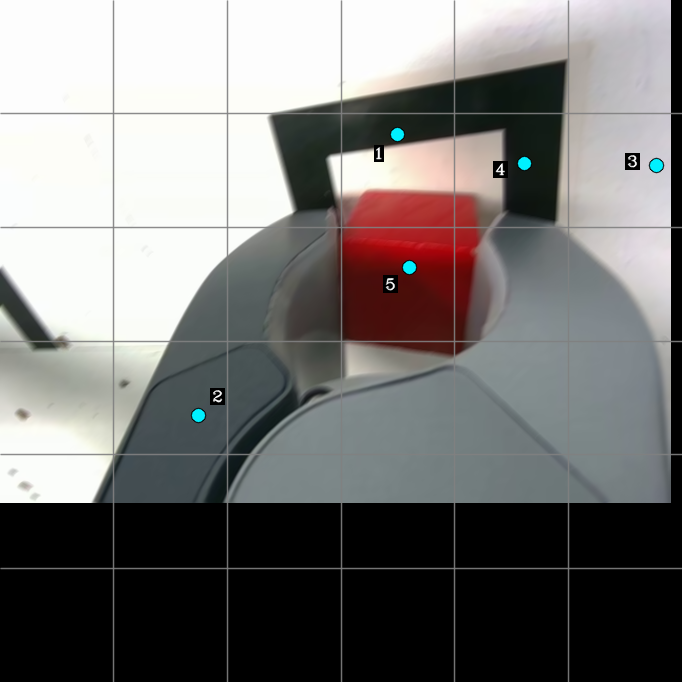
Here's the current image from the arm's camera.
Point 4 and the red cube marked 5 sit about 59 millimeters from each other.
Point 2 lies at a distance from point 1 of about 112 millimeters.
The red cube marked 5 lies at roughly 122 millimeters from the camera.
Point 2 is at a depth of 68 millimeters.
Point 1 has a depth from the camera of 144 millimeters.
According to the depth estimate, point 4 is 141 millimeters from the camera.
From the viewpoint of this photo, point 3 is 133 millimeters away.
